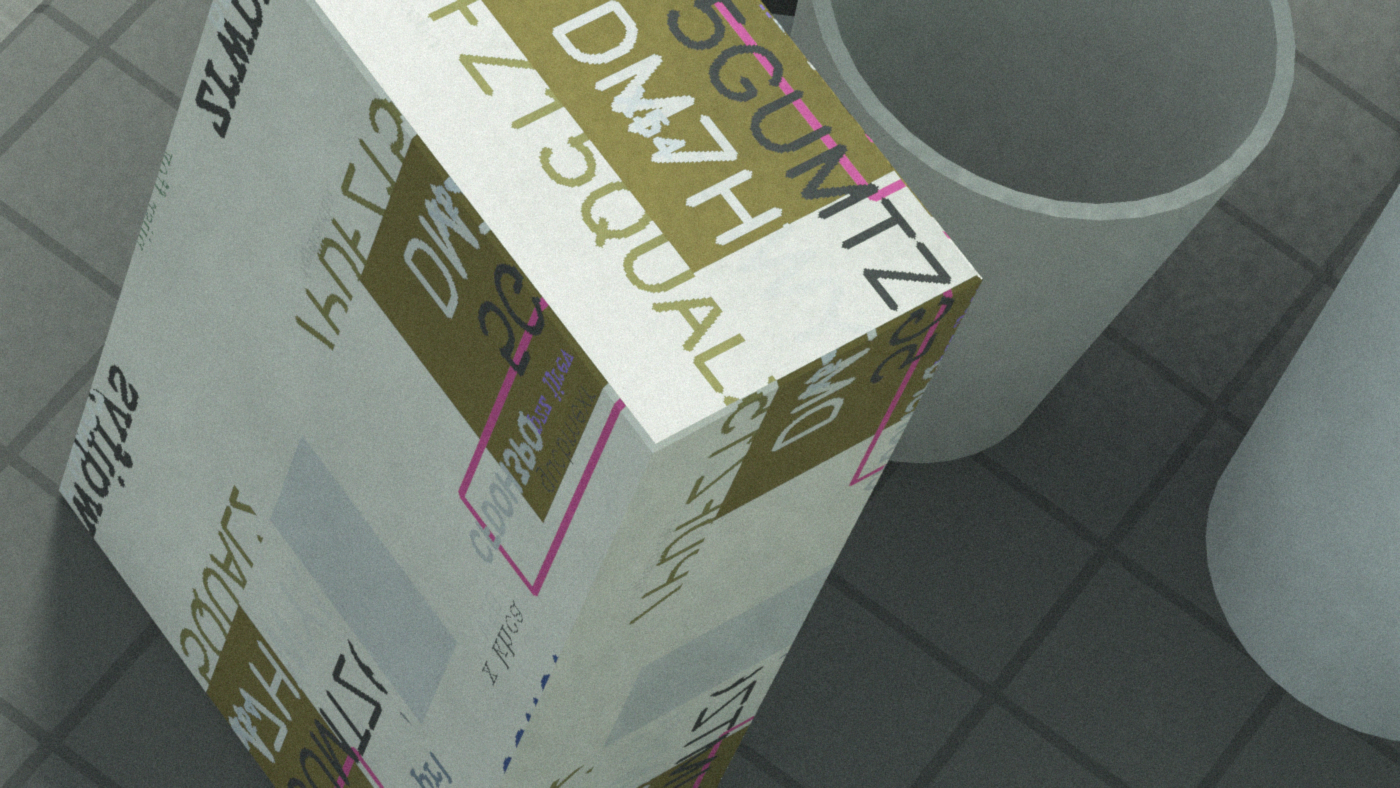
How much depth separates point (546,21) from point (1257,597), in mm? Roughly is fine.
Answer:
~160 mm
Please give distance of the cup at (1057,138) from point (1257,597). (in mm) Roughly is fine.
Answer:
~84 mm
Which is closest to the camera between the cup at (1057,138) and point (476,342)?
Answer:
Point (476,342)
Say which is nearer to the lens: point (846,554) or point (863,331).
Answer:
Point (863,331)
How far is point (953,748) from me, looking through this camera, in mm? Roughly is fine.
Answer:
~1028 mm
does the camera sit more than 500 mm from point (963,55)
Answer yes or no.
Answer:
Yes
